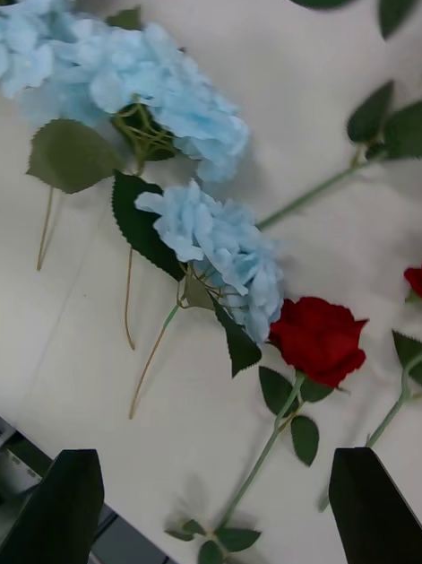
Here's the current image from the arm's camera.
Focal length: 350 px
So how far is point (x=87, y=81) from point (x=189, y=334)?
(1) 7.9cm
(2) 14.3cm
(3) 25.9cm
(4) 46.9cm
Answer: 3
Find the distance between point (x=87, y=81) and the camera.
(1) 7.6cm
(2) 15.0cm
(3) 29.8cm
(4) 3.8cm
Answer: 3
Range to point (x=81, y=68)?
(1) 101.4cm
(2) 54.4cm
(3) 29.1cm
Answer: 3
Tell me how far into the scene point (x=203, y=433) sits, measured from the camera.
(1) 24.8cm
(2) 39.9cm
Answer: 2
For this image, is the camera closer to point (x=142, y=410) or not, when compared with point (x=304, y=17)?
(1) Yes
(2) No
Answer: 2
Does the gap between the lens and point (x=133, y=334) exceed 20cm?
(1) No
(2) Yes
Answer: 2
